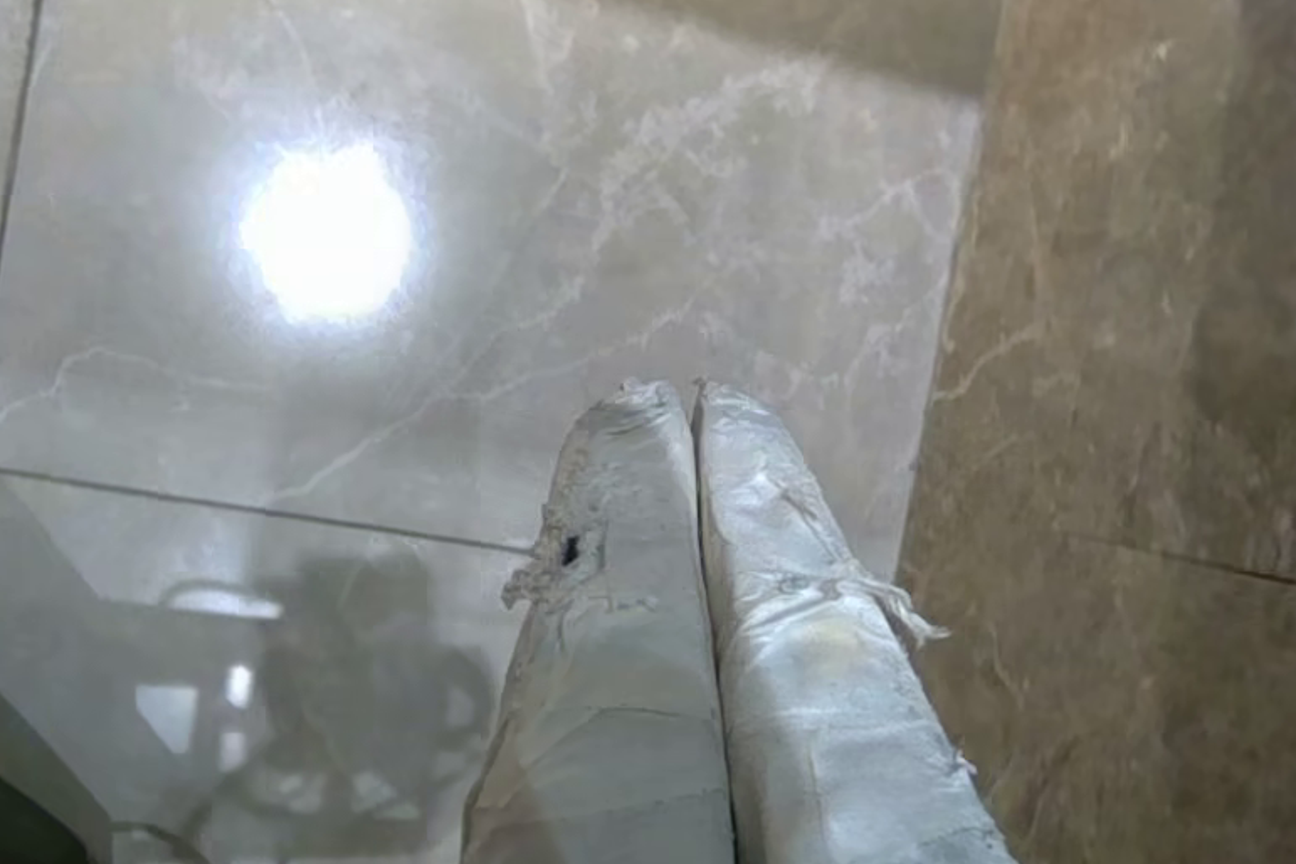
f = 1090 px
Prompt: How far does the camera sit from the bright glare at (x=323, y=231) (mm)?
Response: 616

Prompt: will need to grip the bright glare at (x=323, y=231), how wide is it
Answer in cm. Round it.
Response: 9

